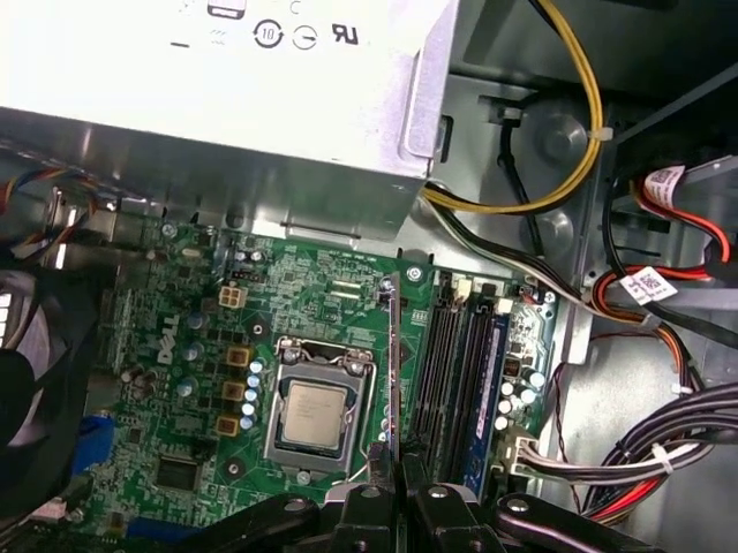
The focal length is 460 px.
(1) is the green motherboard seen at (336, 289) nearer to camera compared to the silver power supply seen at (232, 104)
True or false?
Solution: false
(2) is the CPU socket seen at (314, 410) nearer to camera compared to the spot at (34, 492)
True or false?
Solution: false
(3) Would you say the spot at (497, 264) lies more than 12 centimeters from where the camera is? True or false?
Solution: true
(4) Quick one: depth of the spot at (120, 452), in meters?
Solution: Looks like 0.243 meters.
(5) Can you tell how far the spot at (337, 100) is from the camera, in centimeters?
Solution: Roughly 10.1 centimeters from the viewpoint.
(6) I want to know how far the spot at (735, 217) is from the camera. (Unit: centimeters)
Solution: I'd say 22.4 centimeters.
